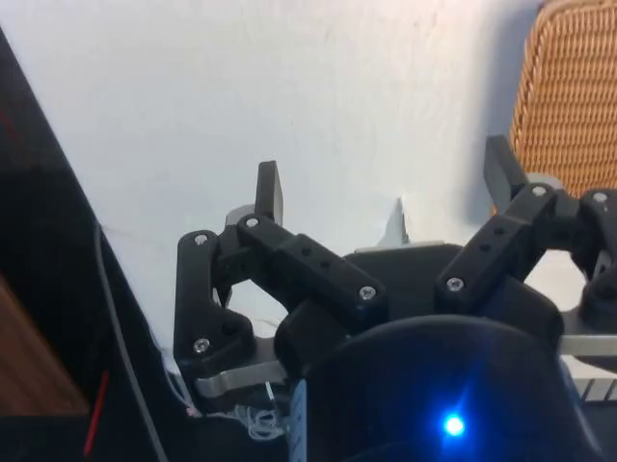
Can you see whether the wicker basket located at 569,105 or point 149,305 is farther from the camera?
My answer is point 149,305.
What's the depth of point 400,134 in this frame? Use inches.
The camera is 25.0 inches from point 400,134.
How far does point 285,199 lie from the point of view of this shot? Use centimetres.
Around 70.4 centimetres.
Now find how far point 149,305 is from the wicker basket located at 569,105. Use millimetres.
Approximately 606 millimetres.
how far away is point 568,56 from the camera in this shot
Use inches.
Somewhere near 21.7 inches.
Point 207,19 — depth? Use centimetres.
Close to 54.5 centimetres.
